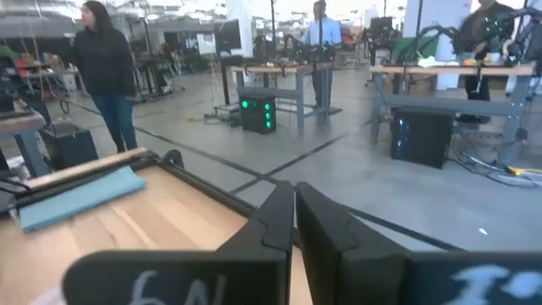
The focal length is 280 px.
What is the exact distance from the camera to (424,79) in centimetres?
327.7

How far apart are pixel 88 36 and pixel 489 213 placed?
3.543 meters

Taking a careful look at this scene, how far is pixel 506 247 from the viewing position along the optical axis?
1.662 m

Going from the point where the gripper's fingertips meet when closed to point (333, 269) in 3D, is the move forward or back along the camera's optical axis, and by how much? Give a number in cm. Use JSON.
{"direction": "back", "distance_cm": 4.0}

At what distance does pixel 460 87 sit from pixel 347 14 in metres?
2.469

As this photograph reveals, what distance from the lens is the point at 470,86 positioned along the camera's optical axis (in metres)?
2.791

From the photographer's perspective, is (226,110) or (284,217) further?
(226,110)

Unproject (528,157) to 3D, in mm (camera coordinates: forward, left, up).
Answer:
(2763, -2606, -44)

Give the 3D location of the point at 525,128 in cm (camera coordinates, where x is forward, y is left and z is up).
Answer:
(300.6, -279.8, 26.9)

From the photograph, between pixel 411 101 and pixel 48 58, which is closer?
pixel 411 101

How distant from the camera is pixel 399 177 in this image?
101.96 inches

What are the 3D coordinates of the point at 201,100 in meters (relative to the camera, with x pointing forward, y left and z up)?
(5.631, 1.426, 1.071)

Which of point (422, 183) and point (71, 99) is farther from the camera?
point (71, 99)

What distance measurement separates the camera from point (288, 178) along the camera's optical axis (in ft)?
8.870

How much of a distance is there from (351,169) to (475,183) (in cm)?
106.6

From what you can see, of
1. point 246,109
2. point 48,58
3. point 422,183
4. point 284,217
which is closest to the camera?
point 284,217

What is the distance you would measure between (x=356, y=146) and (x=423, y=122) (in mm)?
836

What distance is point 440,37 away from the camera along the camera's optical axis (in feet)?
10.079

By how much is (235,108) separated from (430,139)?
3.001 meters

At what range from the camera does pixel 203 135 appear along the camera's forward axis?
411.4cm

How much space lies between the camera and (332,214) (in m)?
0.076

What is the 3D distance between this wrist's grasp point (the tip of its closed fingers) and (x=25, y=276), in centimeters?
52.8

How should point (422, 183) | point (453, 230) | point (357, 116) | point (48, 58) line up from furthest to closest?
1. point (48, 58)
2. point (357, 116)
3. point (422, 183)
4. point (453, 230)

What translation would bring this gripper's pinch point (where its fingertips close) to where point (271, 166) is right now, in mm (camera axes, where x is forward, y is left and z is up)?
(2867, 6, -128)

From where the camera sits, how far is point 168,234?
0.500m

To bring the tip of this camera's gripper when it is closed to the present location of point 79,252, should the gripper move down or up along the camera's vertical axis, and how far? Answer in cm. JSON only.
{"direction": "down", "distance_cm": 15.1}

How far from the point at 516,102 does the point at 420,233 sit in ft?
6.028
